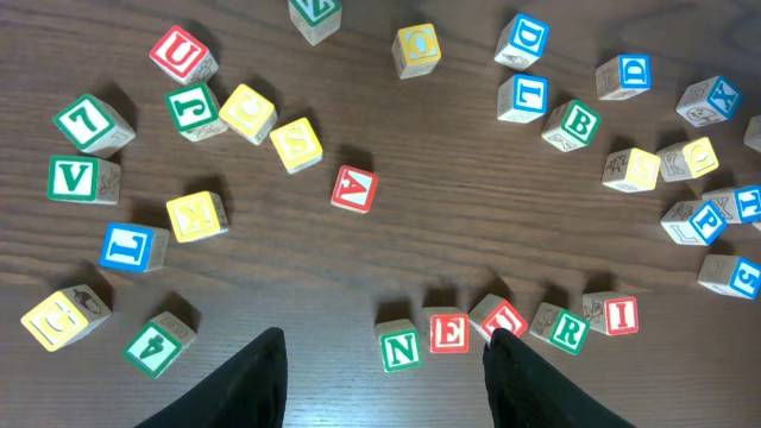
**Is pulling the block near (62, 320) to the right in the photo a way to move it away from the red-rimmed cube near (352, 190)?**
no

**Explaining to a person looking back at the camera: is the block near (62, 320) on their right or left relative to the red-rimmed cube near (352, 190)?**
right

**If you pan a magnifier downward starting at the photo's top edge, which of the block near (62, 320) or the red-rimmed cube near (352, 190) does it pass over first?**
the red-rimmed cube

